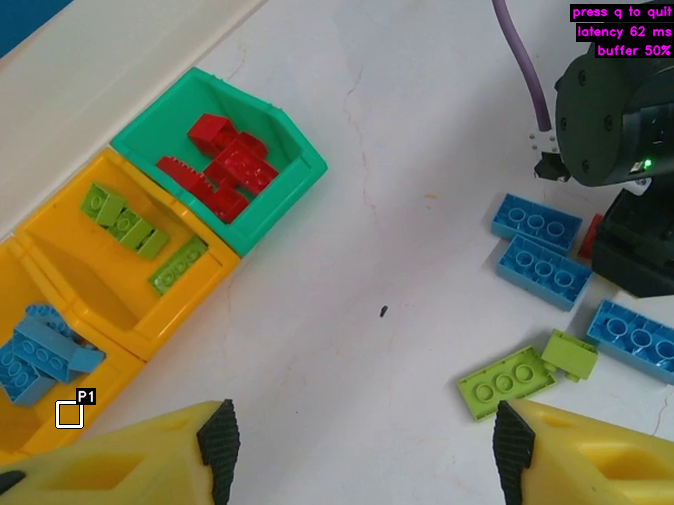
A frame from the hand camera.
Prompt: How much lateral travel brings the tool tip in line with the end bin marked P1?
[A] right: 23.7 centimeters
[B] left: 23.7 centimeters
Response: B

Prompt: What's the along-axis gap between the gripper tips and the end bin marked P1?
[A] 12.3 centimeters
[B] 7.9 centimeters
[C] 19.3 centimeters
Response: C

